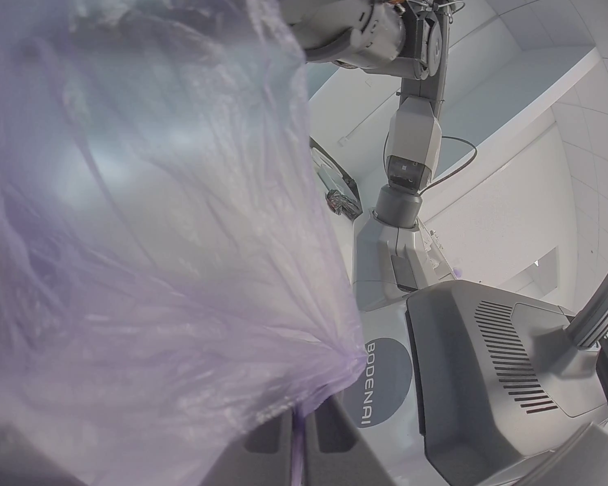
### Tell me which of point (393,338) and point (389,381) is more distant from the lens.
Options: point (389,381) | point (393,338)
point (393,338)

### Please estimate how far point (433,233) lies from point (393,338).
Options: 3.742 m | 2.337 m
2.337 m

### Can you see whether point (473,292) or point (464,350) is farther from the camera?
Options: point (473,292) | point (464,350)
point (473,292)

### What depth would a depth sensor at the camera report for point (374,127)?
Options: 0.481 m | 1.238 m | 0.771 m | 1.987 m
1.987 m

### If I'm looking through this camera, how far away is point (433,233)?
Options: 4.175 m | 1.037 m | 2.081 m
2.081 m

### Guess how far point (342,115) is from the lens.
Options: 1.997 m | 3.047 m | 1.309 m
1.997 m

### How far apart, point to point, are point (374,127) and point (464,350)?
Options: 2.349 m | 0.908 m | 1.461 m
2.349 m

